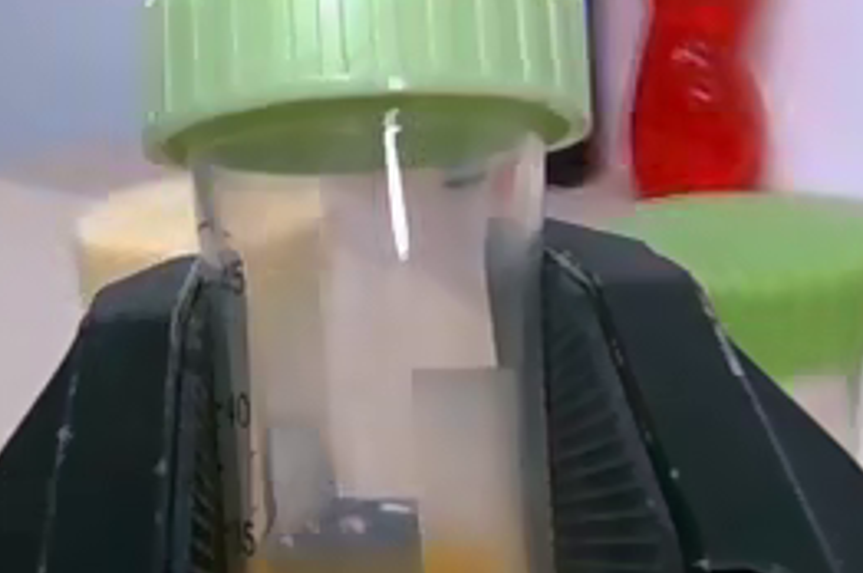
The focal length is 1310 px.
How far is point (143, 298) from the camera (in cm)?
9.5
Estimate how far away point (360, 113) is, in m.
0.09
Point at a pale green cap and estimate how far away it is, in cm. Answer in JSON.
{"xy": [321, 21], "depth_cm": 8.3}
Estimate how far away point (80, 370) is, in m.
0.09
